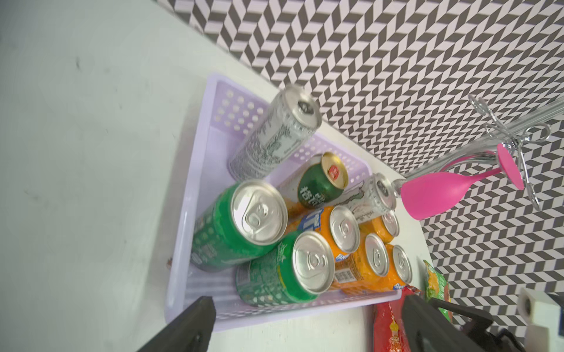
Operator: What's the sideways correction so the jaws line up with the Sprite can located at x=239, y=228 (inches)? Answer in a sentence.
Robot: The side offset from the fingertips to the Sprite can located at x=239, y=228 works out to 1.7 inches to the left.
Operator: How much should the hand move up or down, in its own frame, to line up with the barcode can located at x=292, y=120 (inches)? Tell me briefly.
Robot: The gripper should go 2.1 inches up.
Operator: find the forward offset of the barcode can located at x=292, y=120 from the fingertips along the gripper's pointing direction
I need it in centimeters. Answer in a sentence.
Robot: The barcode can located at x=292, y=120 lies ahead of the gripper tips, along the gripper axis, by 14.8 centimeters.
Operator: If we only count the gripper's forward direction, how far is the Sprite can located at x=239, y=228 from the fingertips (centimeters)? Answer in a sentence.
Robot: Moving straight along its axis, the tool tip reaches the level of the Sprite can located at x=239, y=228 after 5.9 centimeters.
